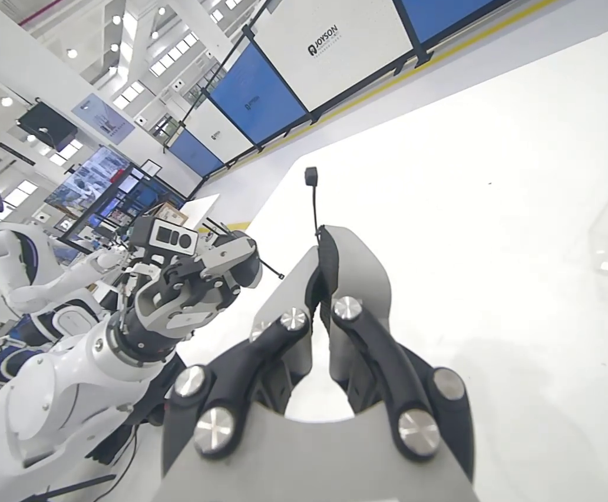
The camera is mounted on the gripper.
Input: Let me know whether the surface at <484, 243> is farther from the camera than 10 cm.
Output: yep
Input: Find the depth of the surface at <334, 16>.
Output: 213.9 cm
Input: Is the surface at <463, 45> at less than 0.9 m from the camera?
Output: nope
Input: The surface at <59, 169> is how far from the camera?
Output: 471.5 cm
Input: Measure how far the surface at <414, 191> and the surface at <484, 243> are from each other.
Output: 13.2 cm
